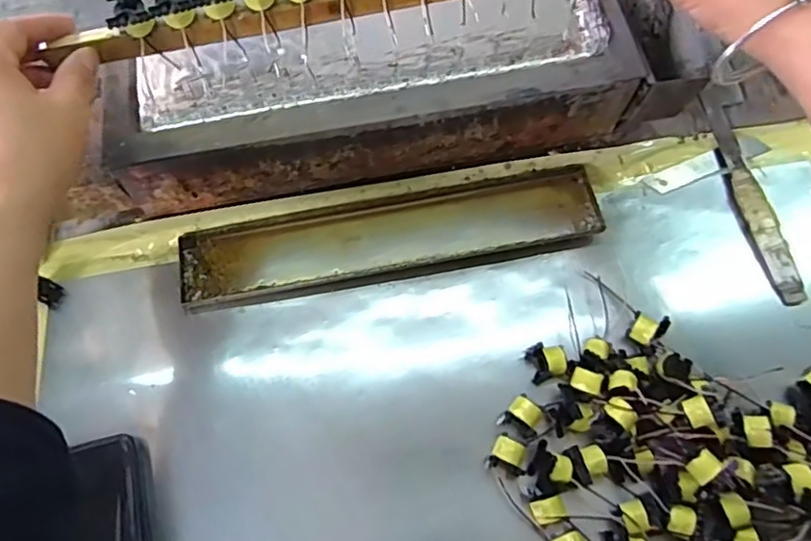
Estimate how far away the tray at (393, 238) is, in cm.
44.6
